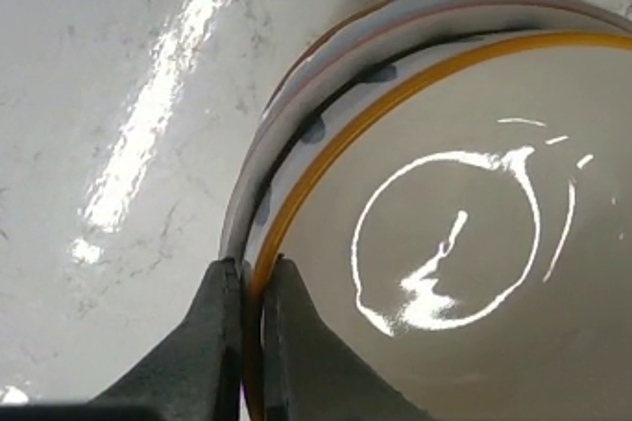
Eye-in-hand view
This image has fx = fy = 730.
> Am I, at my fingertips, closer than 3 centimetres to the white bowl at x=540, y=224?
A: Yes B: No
B
